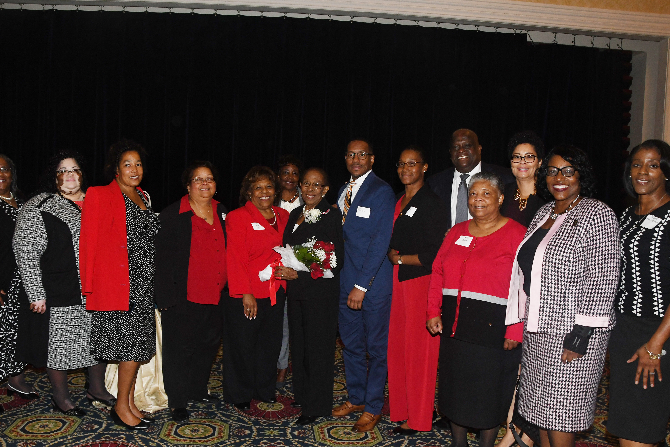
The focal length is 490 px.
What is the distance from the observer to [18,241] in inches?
127

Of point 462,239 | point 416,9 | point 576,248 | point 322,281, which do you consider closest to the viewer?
point 576,248

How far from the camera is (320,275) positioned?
3.25m

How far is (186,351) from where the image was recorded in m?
3.50

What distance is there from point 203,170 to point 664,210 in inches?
107

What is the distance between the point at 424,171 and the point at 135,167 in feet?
6.48

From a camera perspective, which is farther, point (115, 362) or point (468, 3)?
point (468, 3)

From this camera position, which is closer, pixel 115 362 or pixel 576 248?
pixel 576 248

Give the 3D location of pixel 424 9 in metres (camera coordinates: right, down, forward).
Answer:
(1.25, -3.00, 7.09)

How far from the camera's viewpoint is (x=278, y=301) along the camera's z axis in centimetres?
366

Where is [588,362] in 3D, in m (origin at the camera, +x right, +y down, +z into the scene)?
(1.17, 0.64, 2.33)

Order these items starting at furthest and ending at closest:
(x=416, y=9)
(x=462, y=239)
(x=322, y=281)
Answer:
1. (x=416, y=9)
2. (x=322, y=281)
3. (x=462, y=239)

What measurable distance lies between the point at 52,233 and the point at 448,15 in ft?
19.8

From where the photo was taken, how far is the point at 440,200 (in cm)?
333

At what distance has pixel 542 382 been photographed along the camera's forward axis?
2.40 metres

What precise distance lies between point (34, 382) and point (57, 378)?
0.89 m

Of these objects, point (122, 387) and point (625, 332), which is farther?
point (122, 387)

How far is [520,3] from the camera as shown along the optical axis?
7.24 metres

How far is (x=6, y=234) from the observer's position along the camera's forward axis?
3.47m

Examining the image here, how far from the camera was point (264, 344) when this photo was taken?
3651 mm

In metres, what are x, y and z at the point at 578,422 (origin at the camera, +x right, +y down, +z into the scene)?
(1.14, 0.94, 2.35)

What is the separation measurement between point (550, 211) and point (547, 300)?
0.49m

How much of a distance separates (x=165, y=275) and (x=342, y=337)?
131 cm
